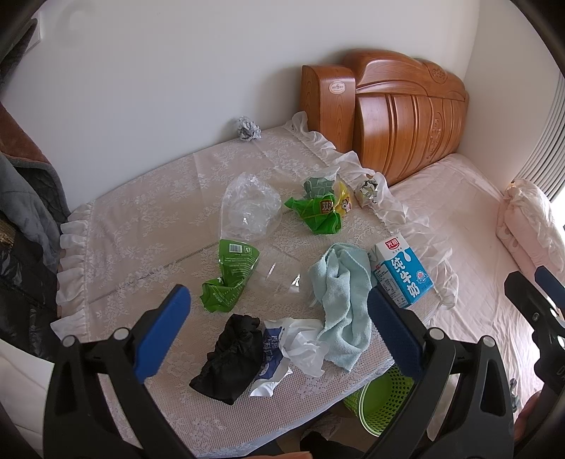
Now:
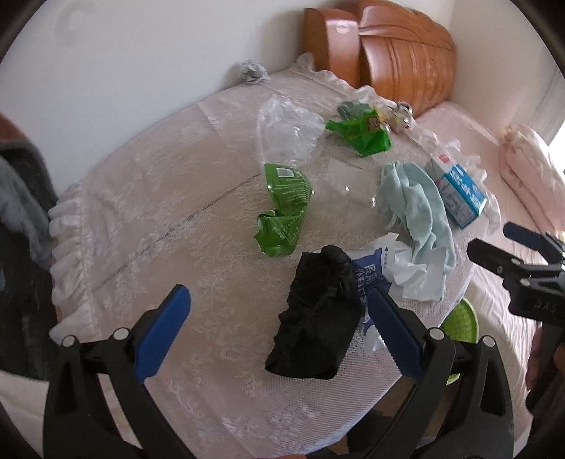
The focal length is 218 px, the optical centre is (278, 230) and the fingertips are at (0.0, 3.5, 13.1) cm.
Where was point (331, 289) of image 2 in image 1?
[232, 348]
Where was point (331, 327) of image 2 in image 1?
[232, 372]
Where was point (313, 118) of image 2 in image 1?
[271, 198]
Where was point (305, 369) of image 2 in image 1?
[214, 394]
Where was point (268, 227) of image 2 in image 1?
[209, 292]
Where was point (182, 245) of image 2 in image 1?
[157, 287]
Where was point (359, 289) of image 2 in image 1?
[266, 350]
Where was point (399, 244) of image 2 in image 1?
[311, 323]
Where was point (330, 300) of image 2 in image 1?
[233, 354]
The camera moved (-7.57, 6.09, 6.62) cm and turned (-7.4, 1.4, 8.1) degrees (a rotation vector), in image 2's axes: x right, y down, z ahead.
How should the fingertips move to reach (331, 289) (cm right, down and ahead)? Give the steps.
Same point in image 1: (232, 348)
Lens distortion: large, but it has little effect on this depth
Corrected for the turn = (232, 348) rotated by (7.4, -1.4, -8.1) degrees = (244, 320)
Parallax in x = 244 - 331 = -87 px
Pixels from centre = 244 - 278 = -34 px
Depth = (focal length * move right - pixels from centre * move ahead) / parallax = (218 * (-7.57) - (-34) * 6.62) / (-87) = (-1650.26 - (-225.08)) / (-87) = -1425.18 / (-87) = 16.4 cm
Right of the camera ~ 4.1 cm
Down from the camera ~ 4.6 cm
From the fingertips = (right, down, depth) - fingertips = (4.1, 4.6, 16.4) - (0.0, 3.5, 13.1) = (4.1, 1.1, 3.3) cm
Would the fingertips close on that exact spot? no
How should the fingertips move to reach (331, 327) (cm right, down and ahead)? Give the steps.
Same point in image 1: (232, 372)
Lens distortion: too large to triangulate
Depth by eye ~ 14.9 cm
Right of the camera ~ 4.0 cm
Down from the camera ~ 7.3 cm
From the fingertips = (right, down, depth) - fingertips = (4.0, 7.3, 14.9) - (0.0, 3.5, 13.1) = (4.0, 3.8, 1.8) cm
Would the fingertips close on that exact spot? no
